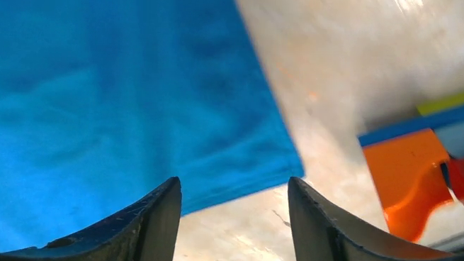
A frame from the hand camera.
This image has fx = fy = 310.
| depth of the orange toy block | 13.3 centimeters |
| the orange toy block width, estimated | 2.9 centimeters |
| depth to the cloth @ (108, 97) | 16.7 centimeters |
